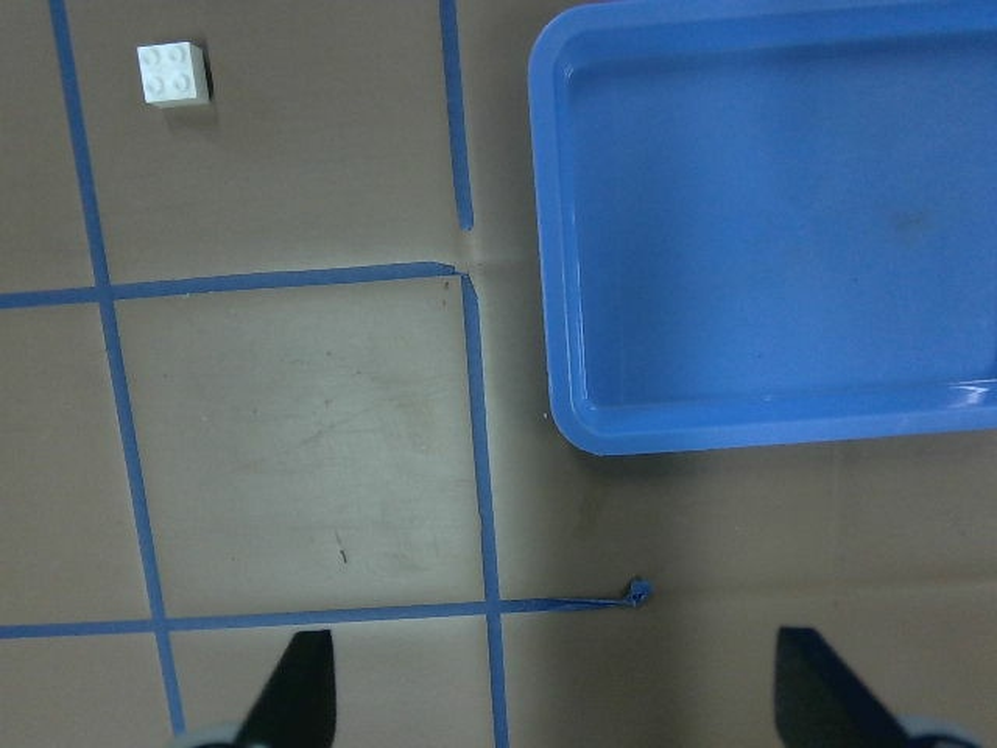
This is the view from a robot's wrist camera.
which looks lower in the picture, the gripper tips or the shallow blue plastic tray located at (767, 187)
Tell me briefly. The gripper tips are lower in the picture.
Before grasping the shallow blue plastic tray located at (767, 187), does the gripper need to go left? nope
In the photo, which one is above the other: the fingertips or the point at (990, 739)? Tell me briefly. In the photo, the fingertips are above the point at (990, 739).
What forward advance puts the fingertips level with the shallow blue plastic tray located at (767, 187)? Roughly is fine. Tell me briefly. Roughly 31 cm ahead of the tips.
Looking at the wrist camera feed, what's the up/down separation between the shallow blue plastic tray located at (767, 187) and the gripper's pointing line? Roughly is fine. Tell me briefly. Move 14 cm up.
